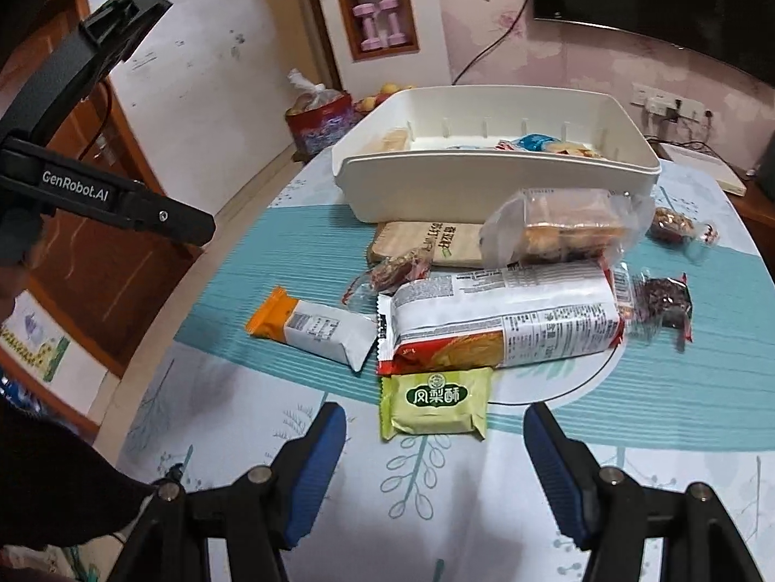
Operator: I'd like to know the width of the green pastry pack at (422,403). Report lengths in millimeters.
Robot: It's about 39 mm across.
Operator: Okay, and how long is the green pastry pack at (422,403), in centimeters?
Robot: About 6.9 cm, I think.
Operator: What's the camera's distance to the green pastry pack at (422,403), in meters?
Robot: About 0.203 m from the camera.
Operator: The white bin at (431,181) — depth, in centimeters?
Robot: Maybe 28.0 cm.
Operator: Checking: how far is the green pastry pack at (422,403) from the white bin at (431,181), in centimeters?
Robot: Close to 19.1 cm.
